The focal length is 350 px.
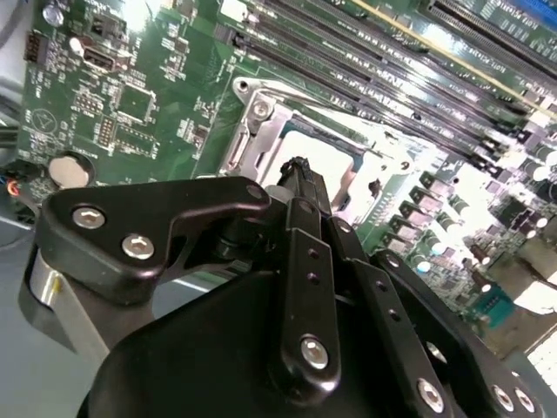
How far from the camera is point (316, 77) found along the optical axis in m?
0.16

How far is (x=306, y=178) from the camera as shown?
0.15 metres

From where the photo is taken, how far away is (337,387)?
0.07 m

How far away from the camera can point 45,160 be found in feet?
0.60

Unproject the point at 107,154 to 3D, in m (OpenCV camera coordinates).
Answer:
(-0.090, -0.027, 0.183)

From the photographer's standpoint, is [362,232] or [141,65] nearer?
[141,65]

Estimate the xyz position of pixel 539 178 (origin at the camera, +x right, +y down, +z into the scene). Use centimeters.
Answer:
(14.0, -1.5, 18.3)

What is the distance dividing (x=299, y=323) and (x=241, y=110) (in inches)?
5.01

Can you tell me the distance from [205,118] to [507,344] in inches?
8.95

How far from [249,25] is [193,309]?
125 mm

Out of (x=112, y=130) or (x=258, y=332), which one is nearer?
(x=258, y=332)

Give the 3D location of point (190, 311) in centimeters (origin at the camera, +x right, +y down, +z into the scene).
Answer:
(-1.8, 2.2, 7.0)

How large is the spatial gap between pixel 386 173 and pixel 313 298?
12.4 cm

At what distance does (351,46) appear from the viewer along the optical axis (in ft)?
0.51

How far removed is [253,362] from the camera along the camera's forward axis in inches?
2.59

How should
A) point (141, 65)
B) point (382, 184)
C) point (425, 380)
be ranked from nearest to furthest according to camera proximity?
point (425, 380) → point (141, 65) → point (382, 184)

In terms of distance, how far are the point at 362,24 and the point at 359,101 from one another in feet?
0.11

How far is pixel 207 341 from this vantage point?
0.07m

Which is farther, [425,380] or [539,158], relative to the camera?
[539,158]

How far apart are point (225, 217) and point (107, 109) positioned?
0.357 feet

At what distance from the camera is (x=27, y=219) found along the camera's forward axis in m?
0.19

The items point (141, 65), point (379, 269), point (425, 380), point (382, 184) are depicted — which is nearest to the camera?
point (425, 380)

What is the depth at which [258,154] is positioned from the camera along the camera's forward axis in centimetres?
17.6
